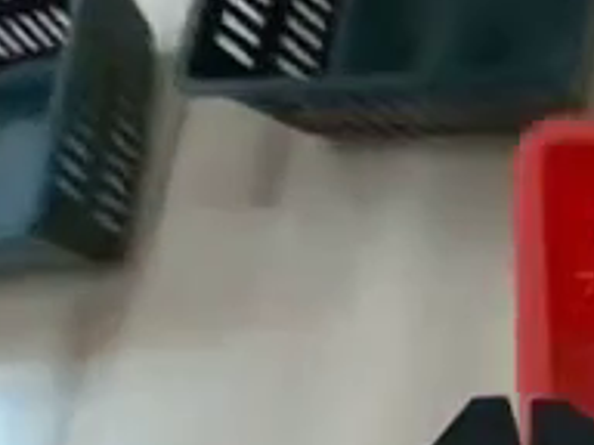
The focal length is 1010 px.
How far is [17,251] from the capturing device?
335 millimetres

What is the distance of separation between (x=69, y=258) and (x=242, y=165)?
0.06 meters

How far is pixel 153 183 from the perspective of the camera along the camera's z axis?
354mm

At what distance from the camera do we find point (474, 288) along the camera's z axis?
281 mm

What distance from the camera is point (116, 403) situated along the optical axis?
0.33 m

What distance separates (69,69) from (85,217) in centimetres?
4.7

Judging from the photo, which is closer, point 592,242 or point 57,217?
point 592,242

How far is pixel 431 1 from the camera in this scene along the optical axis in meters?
0.32

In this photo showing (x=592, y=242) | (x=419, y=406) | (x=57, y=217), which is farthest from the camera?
(x=57, y=217)

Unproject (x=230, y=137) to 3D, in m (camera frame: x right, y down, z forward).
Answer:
(-0.021, -0.028, 0.344)

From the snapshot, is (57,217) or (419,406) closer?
(419,406)

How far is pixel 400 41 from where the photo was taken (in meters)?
0.32

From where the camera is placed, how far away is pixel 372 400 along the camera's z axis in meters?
0.28

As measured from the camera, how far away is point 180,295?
332mm

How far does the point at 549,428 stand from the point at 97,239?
0.853ft

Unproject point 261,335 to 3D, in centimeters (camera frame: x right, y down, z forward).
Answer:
(-1.0, 3.5, 31.1)

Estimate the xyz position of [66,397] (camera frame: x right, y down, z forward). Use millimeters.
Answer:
(-75, 58, 341)

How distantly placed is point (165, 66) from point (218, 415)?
13.3cm

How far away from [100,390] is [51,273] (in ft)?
0.17

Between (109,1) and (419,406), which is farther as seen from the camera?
(109,1)

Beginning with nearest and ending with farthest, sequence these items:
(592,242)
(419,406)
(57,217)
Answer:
(592,242), (419,406), (57,217)

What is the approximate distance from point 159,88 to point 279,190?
0.232 feet

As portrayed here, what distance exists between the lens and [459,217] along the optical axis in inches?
11.45
